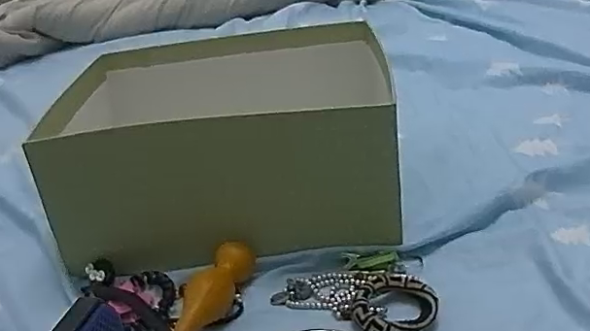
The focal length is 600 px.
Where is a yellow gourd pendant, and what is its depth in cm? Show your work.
Location: (210, 289)
Edges: (193, 272), (235, 313)
Span in pixels = √((235 − 193)² + (313 − 272)²) = 59 px
True span ≈ 3.4 cm
Depth = focal length × true span / span in pixels = 600 × 3.4 / 59 = 34.6 cm
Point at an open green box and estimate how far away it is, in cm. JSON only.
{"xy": [225, 163], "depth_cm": 35.5}
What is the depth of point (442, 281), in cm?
35.3
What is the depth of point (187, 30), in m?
0.895
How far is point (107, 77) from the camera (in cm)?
48.4
